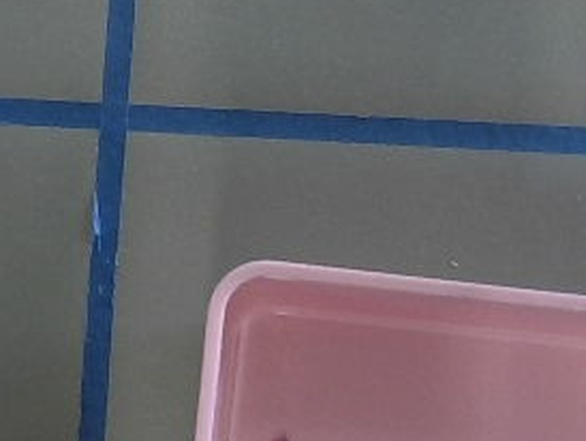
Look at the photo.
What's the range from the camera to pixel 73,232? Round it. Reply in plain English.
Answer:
It's 36 cm away.
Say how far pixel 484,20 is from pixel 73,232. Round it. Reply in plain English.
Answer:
About 17 cm.
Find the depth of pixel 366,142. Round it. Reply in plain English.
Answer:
I'd say 37 cm.
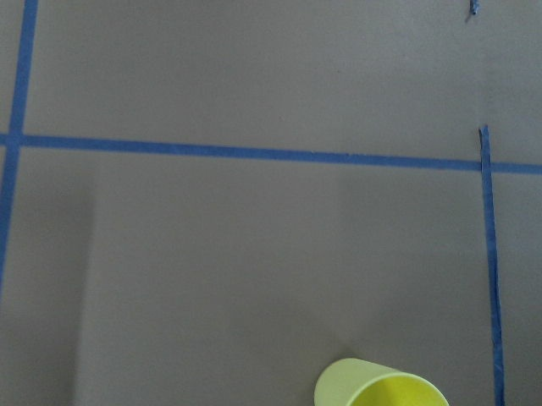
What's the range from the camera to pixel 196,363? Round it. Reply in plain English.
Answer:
It's 28 cm away.
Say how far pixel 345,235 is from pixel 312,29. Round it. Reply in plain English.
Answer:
About 18 cm.
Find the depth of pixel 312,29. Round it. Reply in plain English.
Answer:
I'd say 34 cm.
